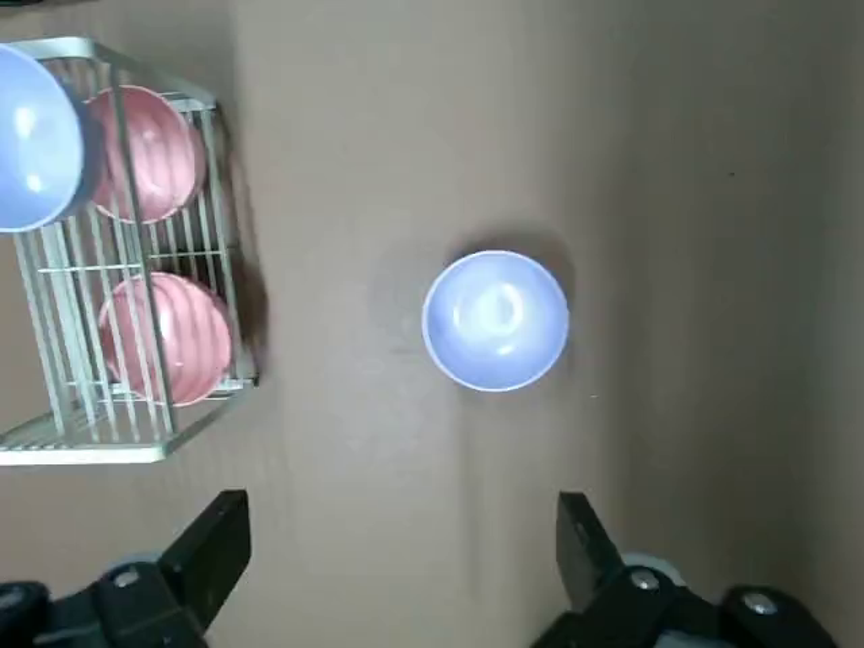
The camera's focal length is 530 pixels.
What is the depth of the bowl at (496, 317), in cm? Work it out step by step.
Physical span: about 14.2 cm
Opposite edges: (423, 320), (569, 320)
Span in pixels = 569 - 423 = 146 px
Depth = focal length * physical span / span in pixels = 530 * 14.2 / 146 = 51.5 cm
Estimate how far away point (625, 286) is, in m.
0.526
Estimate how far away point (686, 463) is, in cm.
55.6
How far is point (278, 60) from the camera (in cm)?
51.5
